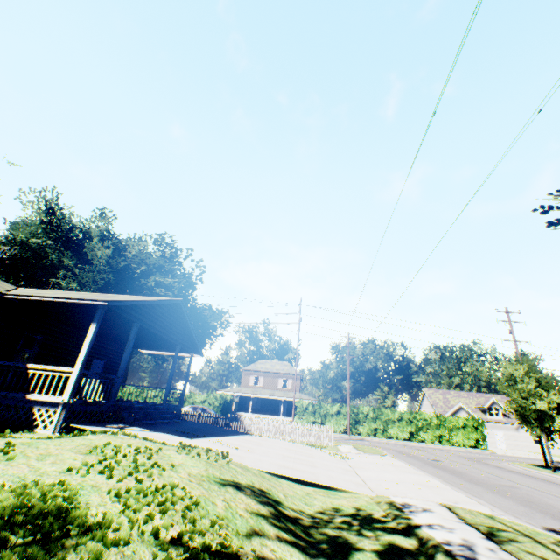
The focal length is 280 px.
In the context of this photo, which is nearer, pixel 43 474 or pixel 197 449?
pixel 43 474

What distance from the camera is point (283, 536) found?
4352mm

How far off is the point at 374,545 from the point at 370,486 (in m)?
5.02

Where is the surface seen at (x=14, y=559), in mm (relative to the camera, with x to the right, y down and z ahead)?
(-2227, 2344, 2348)

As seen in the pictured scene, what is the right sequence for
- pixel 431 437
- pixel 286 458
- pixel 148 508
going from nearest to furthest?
pixel 148 508
pixel 286 458
pixel 431 437

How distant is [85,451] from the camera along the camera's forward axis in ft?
19.0

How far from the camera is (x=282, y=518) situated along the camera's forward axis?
5.02 metres

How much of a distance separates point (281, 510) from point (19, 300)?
12713 millimetres

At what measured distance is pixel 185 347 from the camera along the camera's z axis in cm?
1864

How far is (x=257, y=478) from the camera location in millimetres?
6746

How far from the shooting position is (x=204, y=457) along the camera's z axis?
6.95 metres

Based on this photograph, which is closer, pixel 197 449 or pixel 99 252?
pixel 197 449

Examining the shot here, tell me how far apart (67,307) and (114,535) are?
11583 mm

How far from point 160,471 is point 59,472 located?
58.7 inches

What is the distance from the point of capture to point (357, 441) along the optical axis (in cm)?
2638

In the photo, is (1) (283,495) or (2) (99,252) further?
(2) (99,252)

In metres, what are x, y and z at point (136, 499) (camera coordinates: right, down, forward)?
(-1.85, 2.82, 3.60)

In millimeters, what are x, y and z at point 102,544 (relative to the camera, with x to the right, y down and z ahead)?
(-1718, 2566, 2715)

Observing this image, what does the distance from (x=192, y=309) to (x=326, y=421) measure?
42.0 metres

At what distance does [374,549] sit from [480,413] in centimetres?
5087

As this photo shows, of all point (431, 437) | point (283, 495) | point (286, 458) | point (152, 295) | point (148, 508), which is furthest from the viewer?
point (152, 295)

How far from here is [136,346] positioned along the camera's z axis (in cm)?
1975

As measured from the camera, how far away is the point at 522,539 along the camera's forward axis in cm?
562
